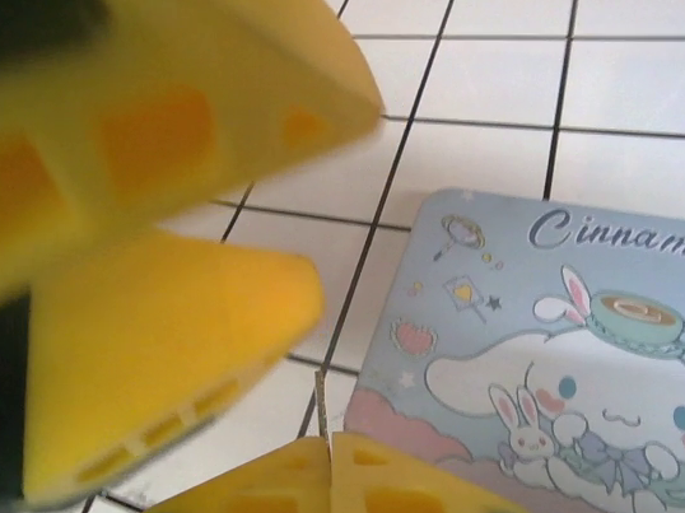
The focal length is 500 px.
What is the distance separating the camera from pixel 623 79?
1.190 feet

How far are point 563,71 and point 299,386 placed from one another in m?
0.297

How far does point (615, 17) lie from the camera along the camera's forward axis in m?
0.403

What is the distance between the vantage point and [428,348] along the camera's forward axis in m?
0.194

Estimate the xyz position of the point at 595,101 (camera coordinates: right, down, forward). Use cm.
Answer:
(17.3, -10.6, 35.6)

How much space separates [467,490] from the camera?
0.226 ft

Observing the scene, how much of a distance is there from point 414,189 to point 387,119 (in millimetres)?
75

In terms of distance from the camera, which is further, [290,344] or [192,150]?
[290,344]

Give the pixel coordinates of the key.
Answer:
[321, 404]

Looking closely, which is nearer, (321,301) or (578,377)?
(321,301)

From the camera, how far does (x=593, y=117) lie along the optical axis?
1.139 ft

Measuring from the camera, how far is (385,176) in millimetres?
350

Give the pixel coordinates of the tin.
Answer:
(576,349)

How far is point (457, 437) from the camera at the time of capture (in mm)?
173

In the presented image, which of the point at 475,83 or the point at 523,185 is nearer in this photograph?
the point at 523,185

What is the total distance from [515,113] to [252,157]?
1.156 ft

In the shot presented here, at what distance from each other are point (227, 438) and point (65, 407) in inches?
7.66

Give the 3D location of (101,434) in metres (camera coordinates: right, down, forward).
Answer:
(-0.041, 0.030, 0.081)

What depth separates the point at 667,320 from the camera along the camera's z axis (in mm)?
184
